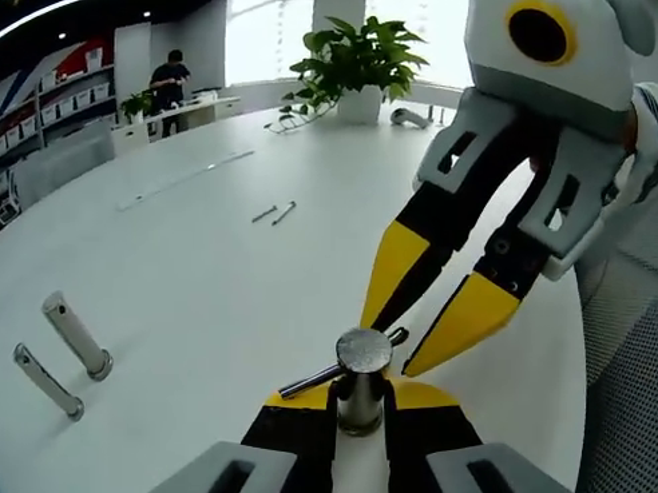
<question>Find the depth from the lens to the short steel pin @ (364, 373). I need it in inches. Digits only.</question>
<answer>4</answer>
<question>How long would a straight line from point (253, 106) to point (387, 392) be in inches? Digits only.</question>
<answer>149</answer>
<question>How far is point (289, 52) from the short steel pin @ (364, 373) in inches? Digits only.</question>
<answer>138</answer>
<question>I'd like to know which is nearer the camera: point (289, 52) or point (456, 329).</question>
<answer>point (456, 329)</answer>
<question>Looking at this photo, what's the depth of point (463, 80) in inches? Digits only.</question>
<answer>73</answer>
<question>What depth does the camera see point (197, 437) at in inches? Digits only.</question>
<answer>4</answer>
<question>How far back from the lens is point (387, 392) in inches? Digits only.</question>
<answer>4</answer>
